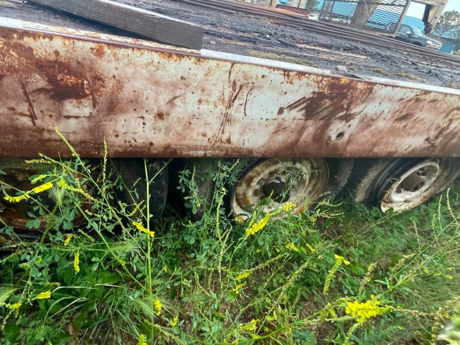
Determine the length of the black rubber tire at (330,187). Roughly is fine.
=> I'd say 72 centimetres.
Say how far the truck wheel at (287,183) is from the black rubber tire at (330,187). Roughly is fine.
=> Best guess: 34 centimetres.
